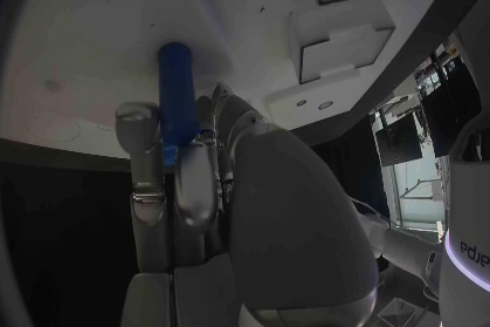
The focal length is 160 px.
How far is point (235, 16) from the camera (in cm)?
7.1
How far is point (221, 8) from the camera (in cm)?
6.4
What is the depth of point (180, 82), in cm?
6.0
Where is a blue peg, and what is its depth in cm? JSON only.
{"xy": [174, 93], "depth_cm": 5.9}
